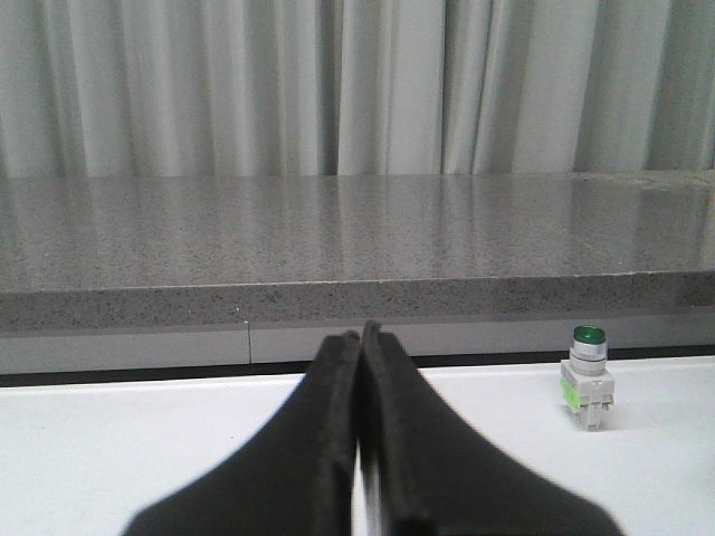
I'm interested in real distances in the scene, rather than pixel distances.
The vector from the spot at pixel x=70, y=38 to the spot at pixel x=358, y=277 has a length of 839 mm.
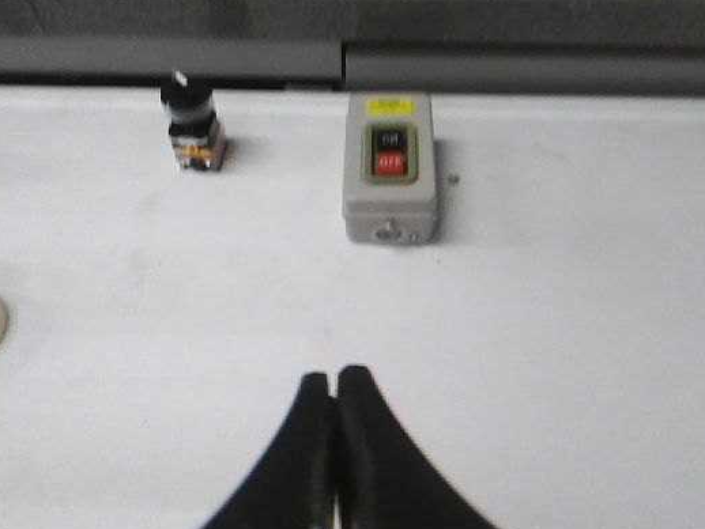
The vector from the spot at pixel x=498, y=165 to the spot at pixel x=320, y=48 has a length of 160 mm.
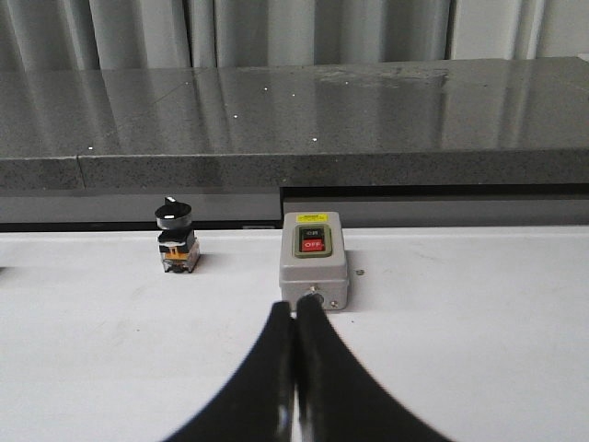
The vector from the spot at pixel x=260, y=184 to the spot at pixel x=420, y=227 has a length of 191 mm.
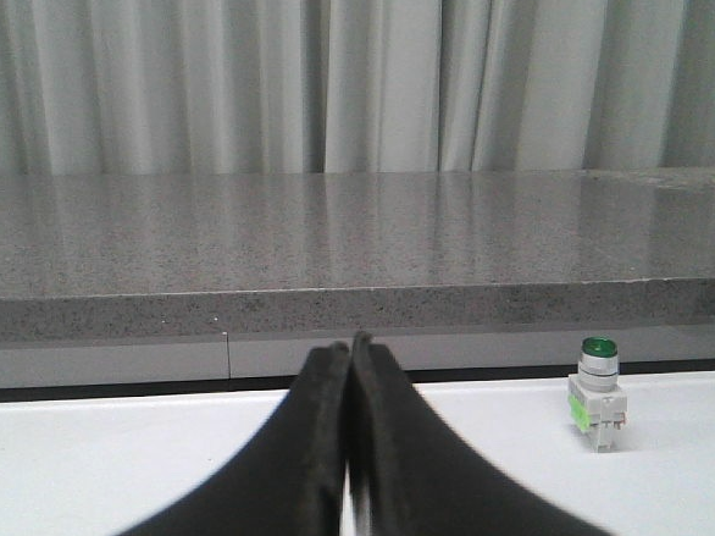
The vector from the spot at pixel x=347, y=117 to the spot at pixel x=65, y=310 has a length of 727 mm.
